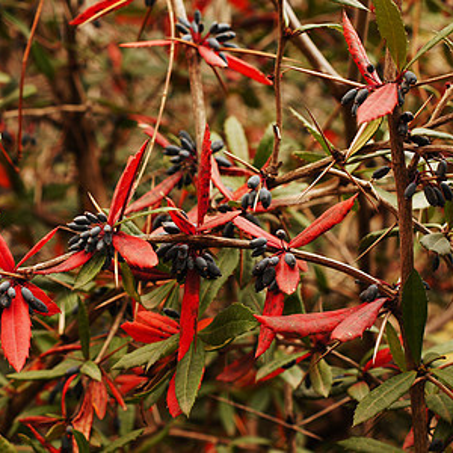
### Give me the depth of the red leaf at [305, 322]. (Unit: centimetres)
The red leaf at [305, 322] is at a depth of 34.7 centimeters.

### Give me the depth of the green leaf at [414, 313]. (Unit: centimetres)
The green leaf at [414, 313] is at a depth of 35.1 centimeters.

### Give me the depth of the spot at pixel [183, 384]. (Unit: centimetres)
The spot at pixel [183, 384] is at a depth of 36.6 centimeters.

